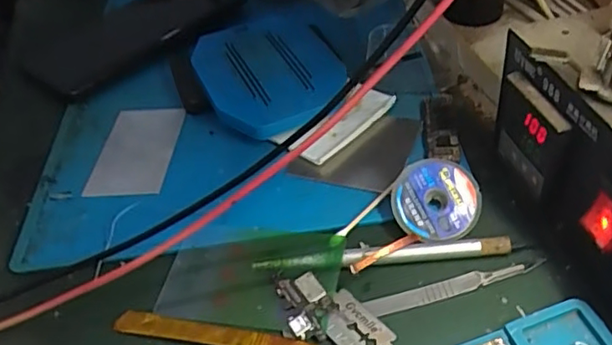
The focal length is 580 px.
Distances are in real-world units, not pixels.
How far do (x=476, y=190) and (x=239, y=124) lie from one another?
147mm

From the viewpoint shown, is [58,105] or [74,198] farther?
[58,105]

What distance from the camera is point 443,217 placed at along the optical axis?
29.0cm

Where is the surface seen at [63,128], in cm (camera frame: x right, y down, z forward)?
(-15.9, -2.9, 40.8)

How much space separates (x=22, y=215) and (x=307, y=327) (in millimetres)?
190

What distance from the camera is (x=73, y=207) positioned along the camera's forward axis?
1.147 ft

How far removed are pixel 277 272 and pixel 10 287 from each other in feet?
0.438

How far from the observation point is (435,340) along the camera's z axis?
0.252 metres

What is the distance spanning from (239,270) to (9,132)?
0.204 meters

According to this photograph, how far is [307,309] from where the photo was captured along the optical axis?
27.0 cm

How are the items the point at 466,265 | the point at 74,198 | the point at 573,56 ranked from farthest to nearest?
the point at 74,198, the point at 466,265, the point at 573,56

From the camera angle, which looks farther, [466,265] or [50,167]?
[50,167]

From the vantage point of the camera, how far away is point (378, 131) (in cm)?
36.1

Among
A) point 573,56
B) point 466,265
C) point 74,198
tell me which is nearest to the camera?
point 573,56

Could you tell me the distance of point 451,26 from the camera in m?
0.409

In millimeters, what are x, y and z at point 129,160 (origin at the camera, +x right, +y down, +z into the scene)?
(-146, -10, 507)

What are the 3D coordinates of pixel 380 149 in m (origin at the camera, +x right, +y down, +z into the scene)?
(0.046, -0.014, 0.355)

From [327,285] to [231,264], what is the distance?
0.178ft

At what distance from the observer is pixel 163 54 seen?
1.433ft

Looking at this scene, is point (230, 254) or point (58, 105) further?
point (58, 105)

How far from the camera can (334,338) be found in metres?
0.260

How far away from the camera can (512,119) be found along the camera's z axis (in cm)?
28.3

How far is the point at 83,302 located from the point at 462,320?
0.609ft
